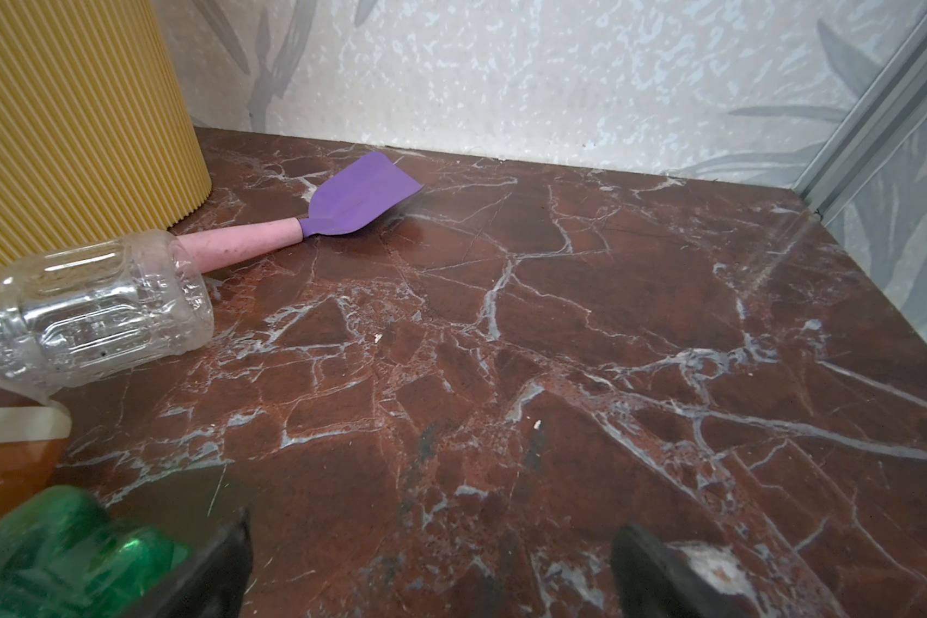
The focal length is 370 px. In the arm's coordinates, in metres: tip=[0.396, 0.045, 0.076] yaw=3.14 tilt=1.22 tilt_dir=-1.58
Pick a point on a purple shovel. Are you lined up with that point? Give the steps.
Purple shovel: pixel (372, 184)
Spot straight below the gripper: (419, 595)
Gap right in the image ~ -0.039 m
Gap up in the image ~ 0.252 m
Image right, in the arm's axes = (cos(yaw), sin(yaw)) = (cos(3.14), sin(3.14)) = (-1.000, 0.002)
Image up, in the arm's axes = (-sin(yaw), cos(yaw)) = (-0.002, -1.000)
Move = gap right * image right + gap up * image up = -0.039 * (-1.000, 0.002) + 0.252 * (-0.002, -1.000) = (0.038, -0.252) m
New position = tip + move = (0.396, 0.045) + (0.038, -0.252) = (0.434, -0.207) m
Length of the move = sqrt(0.038**2 + (-0.252)**2) = 0.255 m
Lined up (within 0.02 m)? 0.255 >= 0.02, so no
